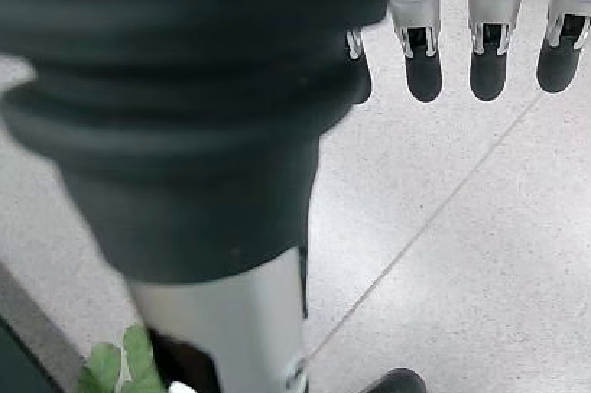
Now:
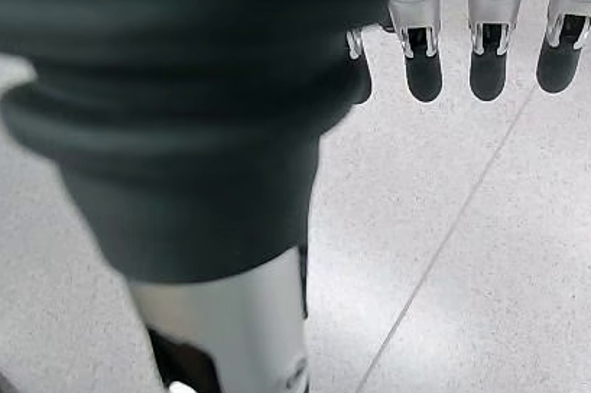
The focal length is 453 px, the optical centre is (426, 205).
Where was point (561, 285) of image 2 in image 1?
[558, 257]
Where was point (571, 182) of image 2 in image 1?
[588, 162]
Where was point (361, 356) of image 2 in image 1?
[352, 287]
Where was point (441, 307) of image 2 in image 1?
[439, 256]
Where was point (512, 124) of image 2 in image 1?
[542, 93]
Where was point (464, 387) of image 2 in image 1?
[447, 335]
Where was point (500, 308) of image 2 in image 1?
[496, 268]
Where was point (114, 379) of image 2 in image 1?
[102, 264]
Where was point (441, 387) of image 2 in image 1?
[425, 331]
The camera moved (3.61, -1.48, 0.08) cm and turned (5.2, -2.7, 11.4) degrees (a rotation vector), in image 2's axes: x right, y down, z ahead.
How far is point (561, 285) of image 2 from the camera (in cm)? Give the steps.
In image 1: (558, 257)
Lens distortion: small
With the camera's turn undone = (558, 257) rotated by (-5.2, 2.7, -11.4) degrees = (595, 270)
Disparity in x = 595 - 561 = 34 px
Pixels from centre = 595 - 426 = 169 px
Depth = (focal length × move right - pixels from centre × move ahead) / disparity = (453 × 3.61 - 169 × 0.08) / 34 = (1635.33 - 13.52) / 34 = 1621.81 / 34 = 47.7 cm
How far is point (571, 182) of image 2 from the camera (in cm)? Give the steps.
In image 1: (588, 162)
Lens distortion: small
With the camera's turn undone = (588, 162) rotated by (-5.2, 2.7, -11.4) degrees = (603, 169)
Disparity in x = 603 - 571 = 32 px
Pixels from centre = 603 - 426 = 177 px
Depth = (focal length × move right - pixels from centre × move ahead) / disparity = (453 × 3.61 - 177 × 0.08) / 32 = (1635.33 - 14.16) / 32 = 1621.17 / 32 = 50.7 cm
